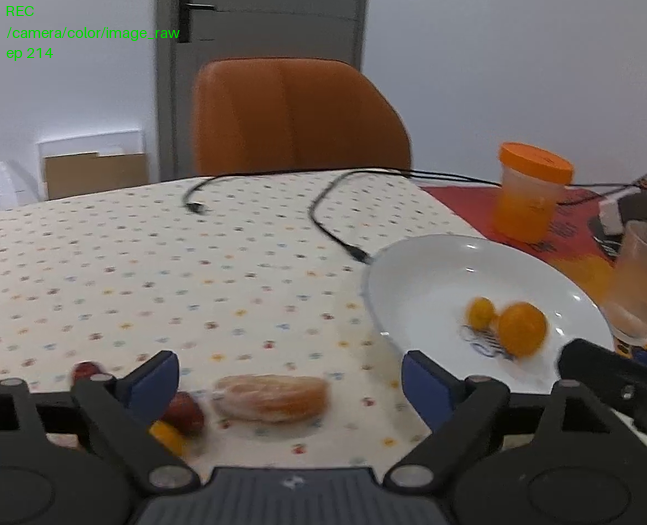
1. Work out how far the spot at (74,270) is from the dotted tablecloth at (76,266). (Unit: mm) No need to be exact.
6
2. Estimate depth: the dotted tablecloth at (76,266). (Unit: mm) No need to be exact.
333
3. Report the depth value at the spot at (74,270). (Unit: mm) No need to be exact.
329
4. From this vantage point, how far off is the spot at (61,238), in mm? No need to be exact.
372
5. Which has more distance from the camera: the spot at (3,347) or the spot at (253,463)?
spot at (3,347)
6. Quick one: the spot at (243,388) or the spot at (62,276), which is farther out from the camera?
spot at (62,276)
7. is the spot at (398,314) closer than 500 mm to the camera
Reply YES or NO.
YES.
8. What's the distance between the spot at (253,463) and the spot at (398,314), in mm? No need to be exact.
154
